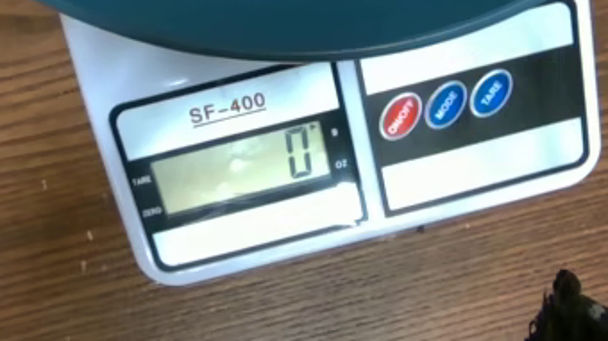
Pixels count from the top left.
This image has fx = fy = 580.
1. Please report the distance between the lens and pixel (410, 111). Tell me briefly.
Approximately 17.8 cm.
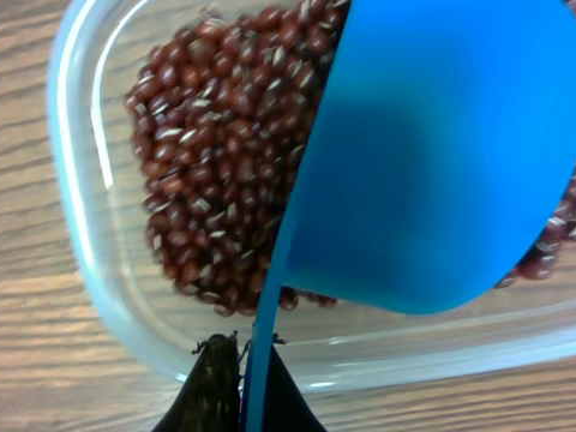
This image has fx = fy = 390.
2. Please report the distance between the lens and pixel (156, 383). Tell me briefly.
Approximately 17.7 cm.
